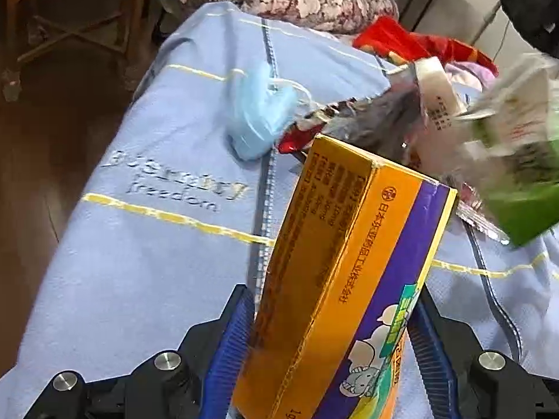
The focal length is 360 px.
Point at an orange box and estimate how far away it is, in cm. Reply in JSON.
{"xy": [348, 300], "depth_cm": 9.3}
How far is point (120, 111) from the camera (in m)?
0.905
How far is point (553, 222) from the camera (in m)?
0.138
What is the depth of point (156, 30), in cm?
119.3
